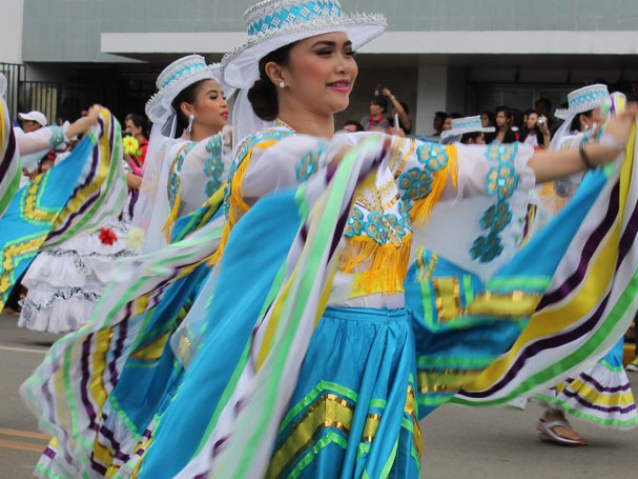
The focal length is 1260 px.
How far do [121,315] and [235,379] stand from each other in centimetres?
193

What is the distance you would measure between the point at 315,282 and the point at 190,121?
11.4 feet

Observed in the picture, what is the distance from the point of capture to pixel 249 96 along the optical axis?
3.55 m

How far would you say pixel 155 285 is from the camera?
4.59 meters

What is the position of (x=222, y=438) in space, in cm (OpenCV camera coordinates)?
(-21, 43, 275)

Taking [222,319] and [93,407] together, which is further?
[93,407]

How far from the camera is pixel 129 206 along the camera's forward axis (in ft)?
36.5

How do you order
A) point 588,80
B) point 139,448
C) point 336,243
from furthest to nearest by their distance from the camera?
point 588,80
point 139,448
point 336,243

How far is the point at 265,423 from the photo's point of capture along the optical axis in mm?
2744

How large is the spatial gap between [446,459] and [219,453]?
3.61m

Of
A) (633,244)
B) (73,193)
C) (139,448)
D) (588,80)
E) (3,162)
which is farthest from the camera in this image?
(588,80)

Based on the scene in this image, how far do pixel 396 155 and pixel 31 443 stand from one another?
3904 millimetres

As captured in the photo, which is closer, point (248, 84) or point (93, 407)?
point (248, 84)

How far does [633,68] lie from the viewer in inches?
607

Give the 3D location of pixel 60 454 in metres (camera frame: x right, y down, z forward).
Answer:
(-0.99, 0.82, 4.80)

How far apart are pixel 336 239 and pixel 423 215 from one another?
42 cm

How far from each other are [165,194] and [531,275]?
2.54m

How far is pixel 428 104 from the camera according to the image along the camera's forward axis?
16.4 metres

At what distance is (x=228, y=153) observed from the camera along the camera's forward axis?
503 cm

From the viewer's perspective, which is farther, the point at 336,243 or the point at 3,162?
the point at 3,162

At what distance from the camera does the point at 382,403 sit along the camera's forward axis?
3021mm

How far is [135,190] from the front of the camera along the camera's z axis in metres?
10.8

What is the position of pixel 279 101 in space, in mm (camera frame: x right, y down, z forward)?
(-110, -381, 3476)
